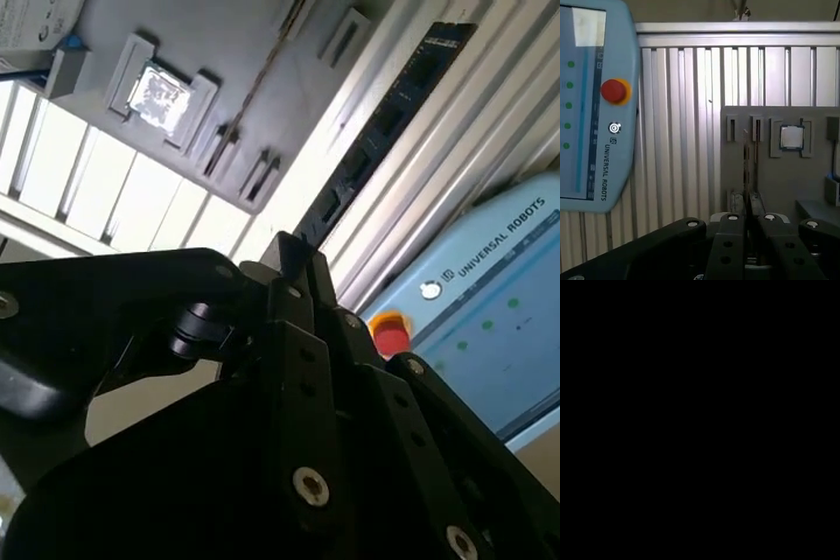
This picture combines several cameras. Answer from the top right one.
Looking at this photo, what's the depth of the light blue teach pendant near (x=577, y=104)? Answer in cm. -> 33.6 cm
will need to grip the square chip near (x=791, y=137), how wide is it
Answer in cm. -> 3.4 cm
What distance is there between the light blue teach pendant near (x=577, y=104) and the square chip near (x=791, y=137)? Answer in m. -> 0.303 m
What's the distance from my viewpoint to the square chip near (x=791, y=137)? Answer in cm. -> 36.2 cm
